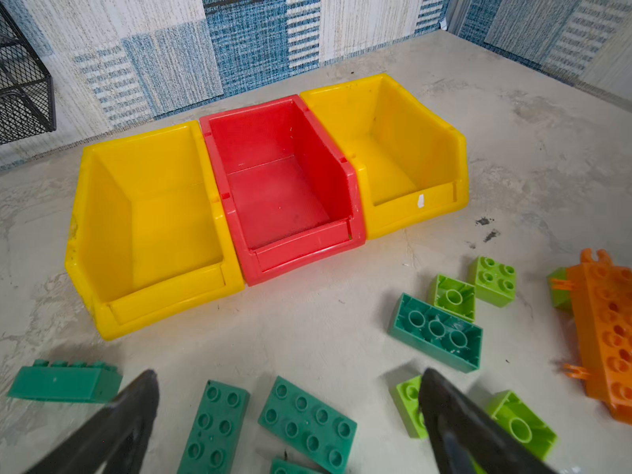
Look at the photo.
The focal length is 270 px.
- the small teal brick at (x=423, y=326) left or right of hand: right
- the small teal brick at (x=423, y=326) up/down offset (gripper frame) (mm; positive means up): -81
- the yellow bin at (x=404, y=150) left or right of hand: right
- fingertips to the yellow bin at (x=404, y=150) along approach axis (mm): 275
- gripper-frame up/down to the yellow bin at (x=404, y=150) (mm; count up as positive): +21
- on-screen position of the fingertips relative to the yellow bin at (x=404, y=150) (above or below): below
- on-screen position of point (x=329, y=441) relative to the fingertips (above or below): below
